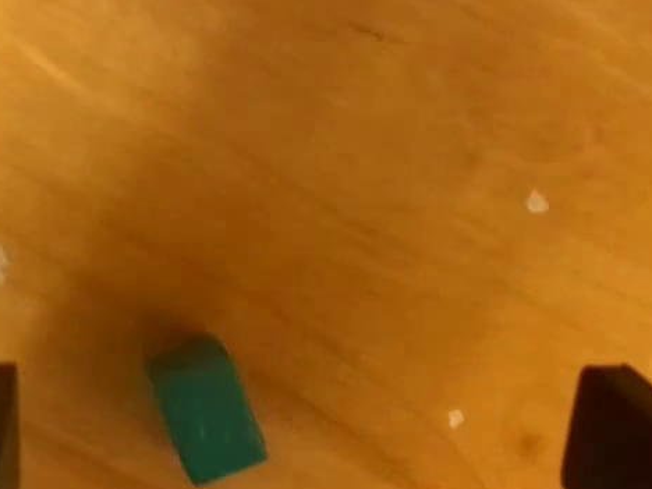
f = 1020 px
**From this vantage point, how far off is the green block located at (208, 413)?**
I'd estimate 27.1 cm.

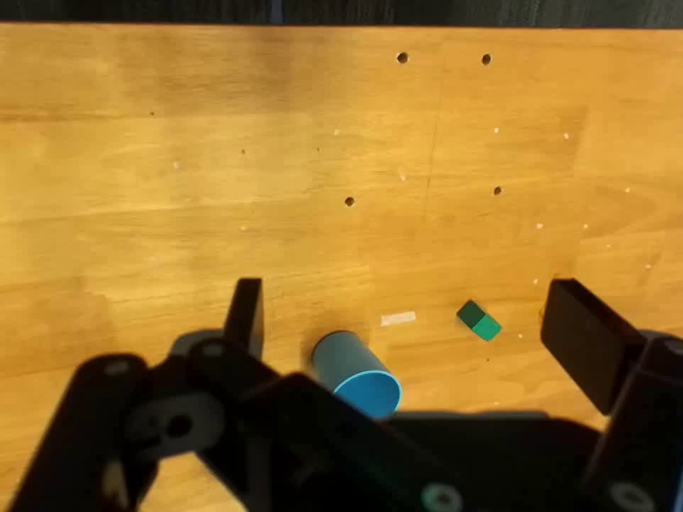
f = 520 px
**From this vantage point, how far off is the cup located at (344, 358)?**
I'd estimate 51.3 cm.

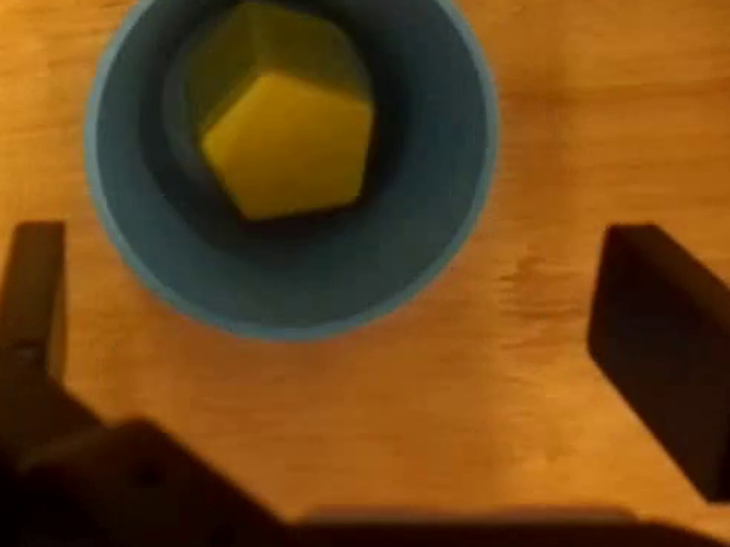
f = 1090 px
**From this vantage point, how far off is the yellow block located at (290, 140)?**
I'd estimate 23.0 cm.

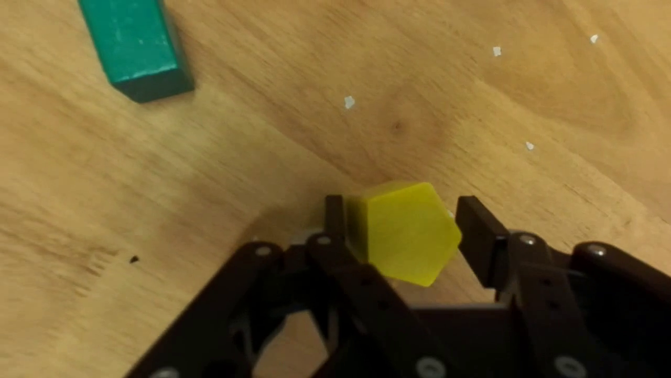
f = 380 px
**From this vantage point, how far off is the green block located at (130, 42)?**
I'd estimate 13.1 cm.

